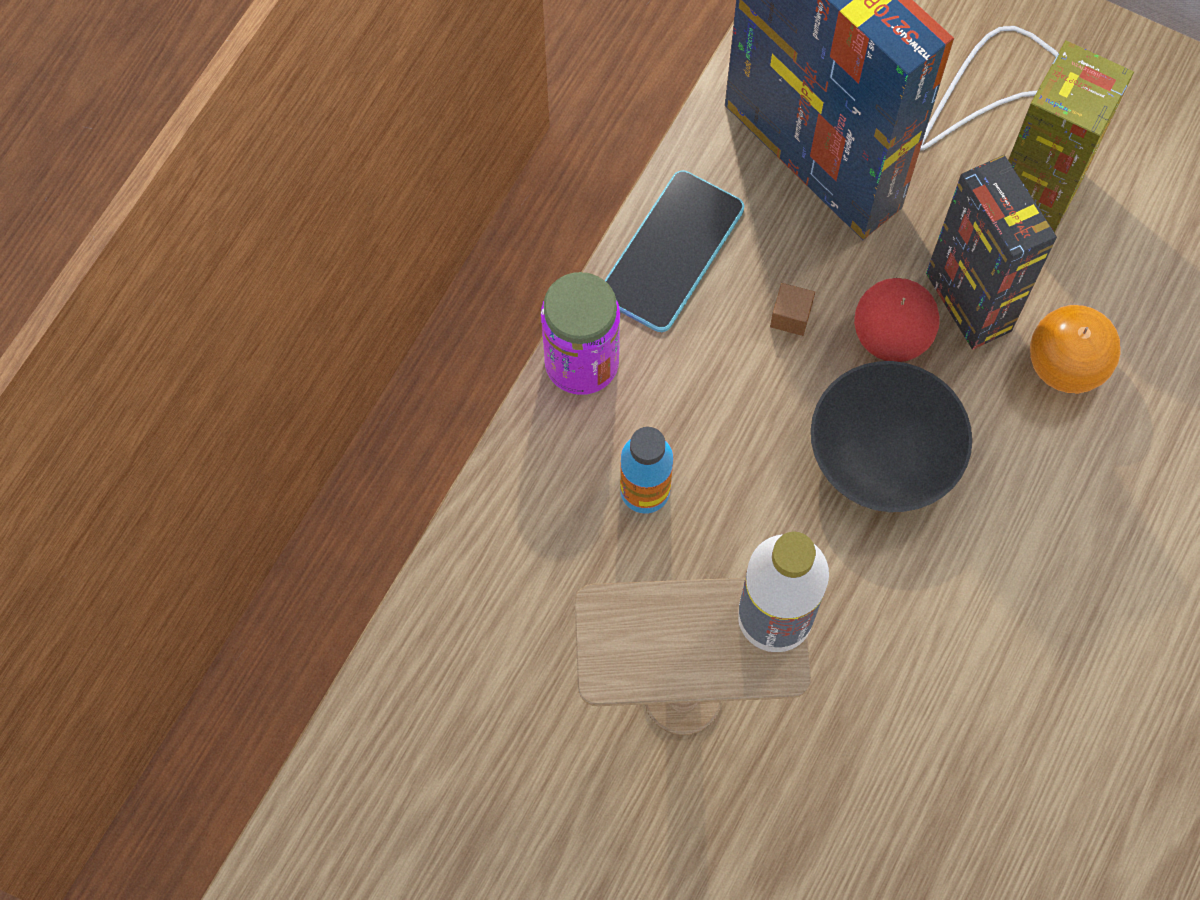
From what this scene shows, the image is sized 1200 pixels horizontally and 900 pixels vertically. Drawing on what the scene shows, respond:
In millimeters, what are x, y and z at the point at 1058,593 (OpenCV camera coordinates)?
(405, 127, 1727)

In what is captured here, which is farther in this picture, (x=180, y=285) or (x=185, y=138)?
(x=180, y=285)

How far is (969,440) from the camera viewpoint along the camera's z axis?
1729 millimetres

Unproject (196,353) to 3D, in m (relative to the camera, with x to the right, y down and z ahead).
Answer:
(-0.417, -0.100, 2.018)

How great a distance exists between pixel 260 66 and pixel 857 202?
57.3 centimetres

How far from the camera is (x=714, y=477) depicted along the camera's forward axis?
1766mm

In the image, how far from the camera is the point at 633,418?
1.786m

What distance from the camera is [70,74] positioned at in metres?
2.860

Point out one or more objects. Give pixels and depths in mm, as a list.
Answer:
- box (1066, 126): 1688 mm
- bottle (782, 592): 1388 mm

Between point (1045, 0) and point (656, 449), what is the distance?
26.12 inches

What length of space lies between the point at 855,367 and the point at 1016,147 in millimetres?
245

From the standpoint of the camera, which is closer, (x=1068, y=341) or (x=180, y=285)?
(x=1068, y=341)

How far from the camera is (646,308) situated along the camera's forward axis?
181.5cm

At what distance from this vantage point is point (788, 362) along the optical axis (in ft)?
5.921

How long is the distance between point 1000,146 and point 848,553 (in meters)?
0.442

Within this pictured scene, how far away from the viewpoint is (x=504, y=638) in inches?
67.47

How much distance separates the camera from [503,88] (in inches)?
100.14

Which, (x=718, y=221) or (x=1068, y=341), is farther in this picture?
(x=718, y=221)
